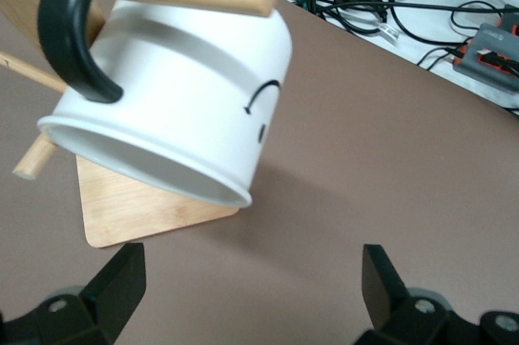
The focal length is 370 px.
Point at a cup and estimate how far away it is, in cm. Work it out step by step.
Location: (171, 97)
Opposite edges: (39, 28), (278, 93)
Size in pixels = sqrt((278 - 39)^2 + (93 - 28)^2) = 248 px
Physical size: about 9.6 cm
Distance from the camera = focal length * physical size / size in pixels = 370 * 9.6 / 248 = 14.3 cm
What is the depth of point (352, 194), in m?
0.434
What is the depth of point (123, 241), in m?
0.375
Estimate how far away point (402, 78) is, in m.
0.491
